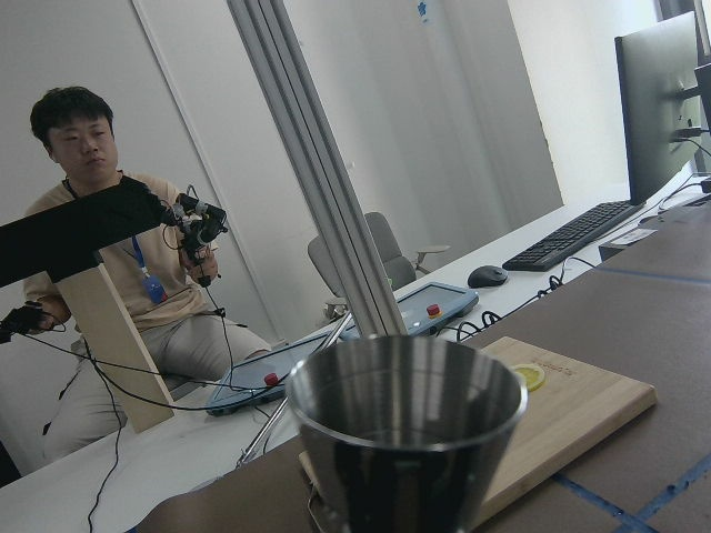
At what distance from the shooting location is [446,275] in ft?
4.855

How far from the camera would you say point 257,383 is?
1.151 meters

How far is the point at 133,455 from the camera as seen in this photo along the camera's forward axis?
1102mm

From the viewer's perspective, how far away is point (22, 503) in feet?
3.518

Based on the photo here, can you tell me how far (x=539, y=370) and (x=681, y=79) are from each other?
888 millimetres

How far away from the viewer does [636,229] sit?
109.4 centimetres

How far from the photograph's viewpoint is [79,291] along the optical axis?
1.143 meters

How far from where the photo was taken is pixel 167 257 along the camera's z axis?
1646mm

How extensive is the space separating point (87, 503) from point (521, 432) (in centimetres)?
86.0

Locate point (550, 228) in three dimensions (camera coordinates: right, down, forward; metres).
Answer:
(0.588, -0.125, 1.563)

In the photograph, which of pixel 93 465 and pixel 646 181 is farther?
pixel 93 465

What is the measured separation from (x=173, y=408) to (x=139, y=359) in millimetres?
145

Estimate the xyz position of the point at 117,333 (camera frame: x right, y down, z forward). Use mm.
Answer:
(-545, 147, 1178)

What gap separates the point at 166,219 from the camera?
48.29 inches

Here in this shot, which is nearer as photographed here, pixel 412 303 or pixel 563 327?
pixel 563 327

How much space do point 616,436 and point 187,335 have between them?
132.0cm

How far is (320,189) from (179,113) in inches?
79.98

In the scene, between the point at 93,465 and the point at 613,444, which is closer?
the point at 613,444

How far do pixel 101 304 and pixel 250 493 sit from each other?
72.8 cm

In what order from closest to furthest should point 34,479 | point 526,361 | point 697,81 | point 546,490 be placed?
point 546,490, point 526,361, point 697,81, point 34,479

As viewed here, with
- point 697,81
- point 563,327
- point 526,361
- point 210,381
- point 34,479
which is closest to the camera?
point 526,361

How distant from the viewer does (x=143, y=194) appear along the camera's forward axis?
1.167 metres

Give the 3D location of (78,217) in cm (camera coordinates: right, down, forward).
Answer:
(-60.5, -11.4, 112.4)
